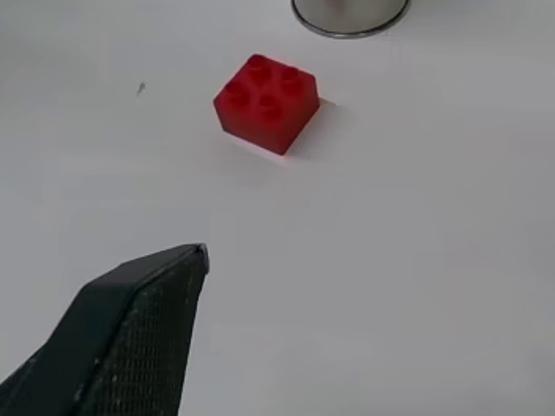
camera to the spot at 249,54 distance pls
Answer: I'd say 11.5in.
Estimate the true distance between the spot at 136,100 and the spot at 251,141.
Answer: About 2.4in, straight-line.
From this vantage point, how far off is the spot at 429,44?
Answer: Estimated at 11.1in.
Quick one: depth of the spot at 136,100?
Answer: Close to 11.2in.
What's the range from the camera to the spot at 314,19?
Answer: It's about 11.5in away.
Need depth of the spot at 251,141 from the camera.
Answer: It's 10.4in away.
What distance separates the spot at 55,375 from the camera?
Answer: 2.6in.
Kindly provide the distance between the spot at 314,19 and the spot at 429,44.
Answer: Roughly 2.2in.
